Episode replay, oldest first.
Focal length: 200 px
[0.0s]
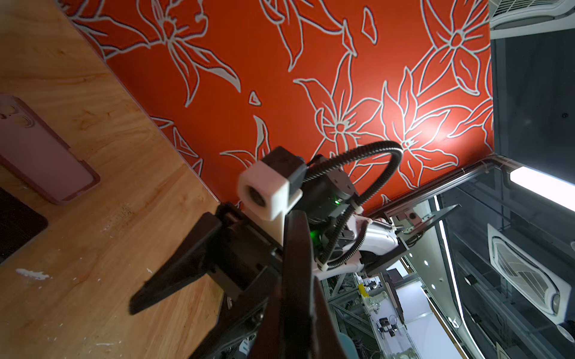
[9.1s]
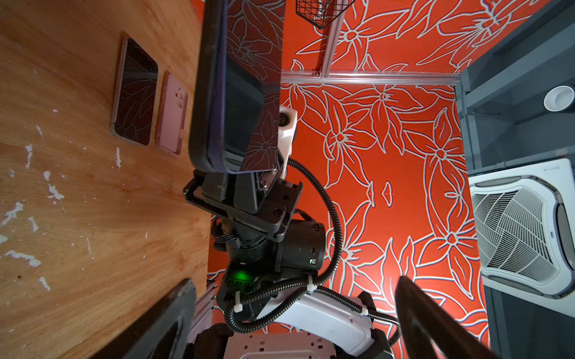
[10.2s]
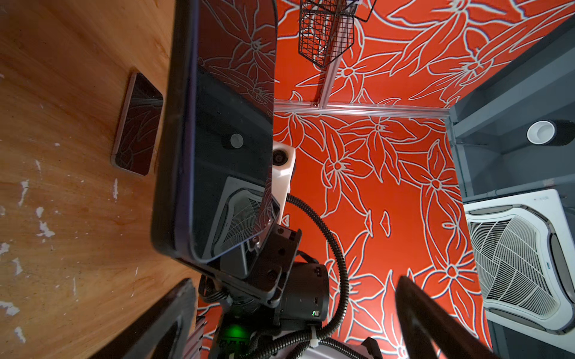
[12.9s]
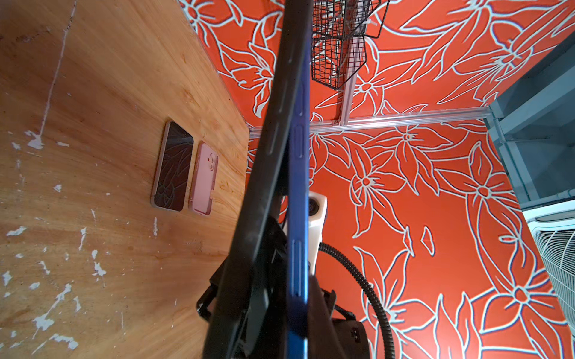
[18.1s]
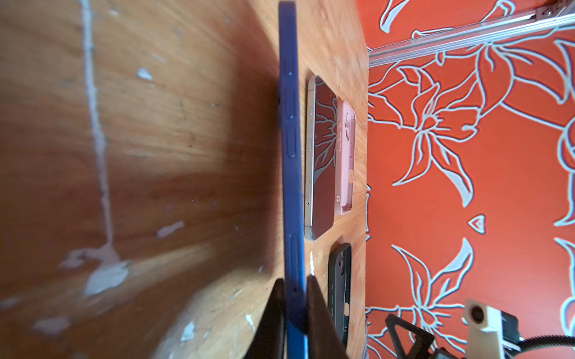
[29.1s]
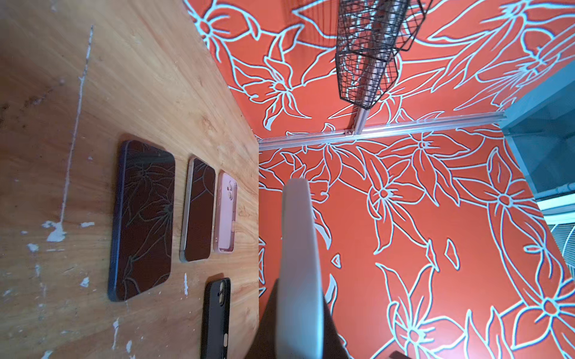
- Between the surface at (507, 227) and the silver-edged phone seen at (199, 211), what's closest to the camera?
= silver-edged phone seen at (199, 211)
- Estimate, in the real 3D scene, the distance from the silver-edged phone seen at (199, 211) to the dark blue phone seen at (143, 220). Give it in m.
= 0.105
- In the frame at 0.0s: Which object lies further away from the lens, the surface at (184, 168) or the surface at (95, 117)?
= surface at (184, 168)
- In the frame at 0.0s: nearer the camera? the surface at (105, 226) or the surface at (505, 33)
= surface at (105, 226)
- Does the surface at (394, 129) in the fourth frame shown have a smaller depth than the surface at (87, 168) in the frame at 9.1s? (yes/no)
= no
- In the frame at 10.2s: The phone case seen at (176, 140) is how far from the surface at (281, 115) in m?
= 0.810
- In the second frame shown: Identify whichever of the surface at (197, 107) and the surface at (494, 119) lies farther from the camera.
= surface at (494, 119)
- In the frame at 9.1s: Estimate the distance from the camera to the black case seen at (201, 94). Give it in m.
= 0.091
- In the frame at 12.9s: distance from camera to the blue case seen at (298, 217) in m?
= 0.073
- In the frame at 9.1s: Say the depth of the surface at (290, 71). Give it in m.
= 0.809
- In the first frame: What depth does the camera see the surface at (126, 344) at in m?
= 0.280
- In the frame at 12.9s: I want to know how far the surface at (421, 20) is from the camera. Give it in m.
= 0.488
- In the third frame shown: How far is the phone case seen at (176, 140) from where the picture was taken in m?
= 0.071
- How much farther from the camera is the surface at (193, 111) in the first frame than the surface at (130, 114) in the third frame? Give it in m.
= 0.303
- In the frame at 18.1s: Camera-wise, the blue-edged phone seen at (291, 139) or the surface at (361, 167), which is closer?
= blue-edged phone seen at (291, 139)
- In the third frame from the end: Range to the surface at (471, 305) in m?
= 0.599
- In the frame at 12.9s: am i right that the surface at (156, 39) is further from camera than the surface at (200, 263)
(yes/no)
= no
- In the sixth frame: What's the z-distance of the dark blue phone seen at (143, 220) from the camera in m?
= 0.216
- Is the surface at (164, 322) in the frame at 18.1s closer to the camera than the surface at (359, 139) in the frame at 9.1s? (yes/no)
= yes
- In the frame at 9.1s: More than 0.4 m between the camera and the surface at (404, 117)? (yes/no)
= yes
